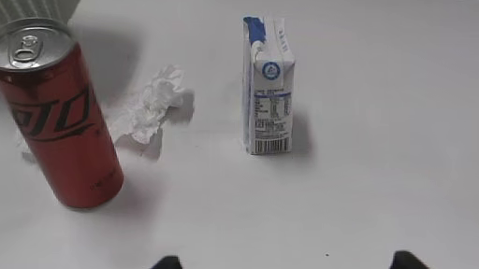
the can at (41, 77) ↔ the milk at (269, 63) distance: 6.1 inches
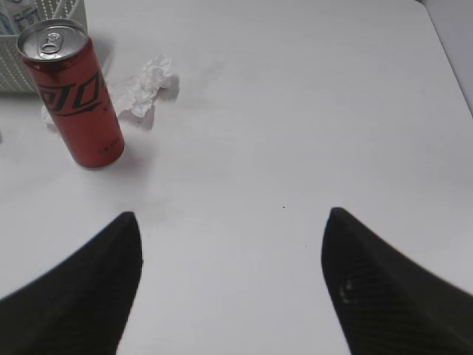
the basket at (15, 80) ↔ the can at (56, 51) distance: 7.0 inches
